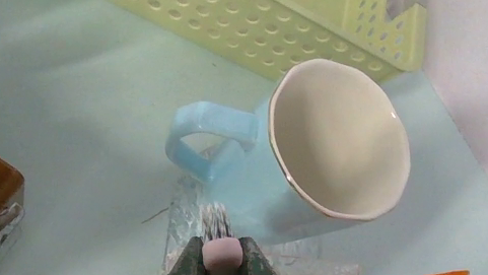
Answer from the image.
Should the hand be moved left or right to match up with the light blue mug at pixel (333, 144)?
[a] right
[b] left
[a]
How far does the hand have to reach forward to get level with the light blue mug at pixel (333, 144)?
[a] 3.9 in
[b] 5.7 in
[a]
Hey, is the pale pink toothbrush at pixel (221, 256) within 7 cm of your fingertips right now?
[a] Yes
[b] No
[a]
